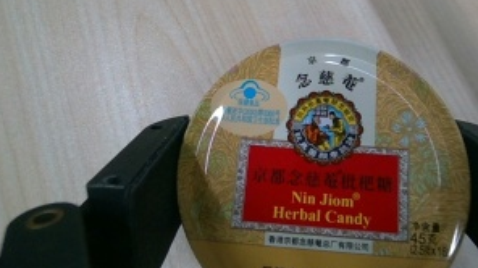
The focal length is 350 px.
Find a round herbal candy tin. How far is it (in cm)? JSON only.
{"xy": [325, 167], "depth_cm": 7.6}
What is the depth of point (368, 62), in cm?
8.0
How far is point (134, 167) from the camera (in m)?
0.07
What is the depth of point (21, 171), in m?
0.12
